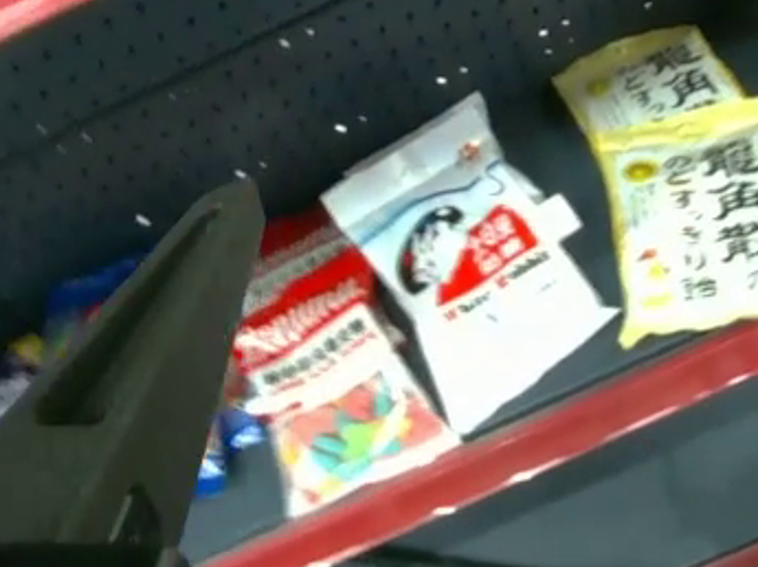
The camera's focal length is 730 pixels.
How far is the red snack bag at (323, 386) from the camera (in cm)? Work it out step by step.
Actual span: about 10.4 cm
Opposite edges: (264, 416), (394, 351)
Span in pixels = sqrt((394 - 264)^2 + (416 - 351)^2) = 145 px
Distance from the camera = focal length * actual span / span in pixels = 730 * 10.4 / 145 = 52.4 cm
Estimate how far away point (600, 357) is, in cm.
48.8
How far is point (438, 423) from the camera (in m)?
0.492
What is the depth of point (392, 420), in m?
0.494
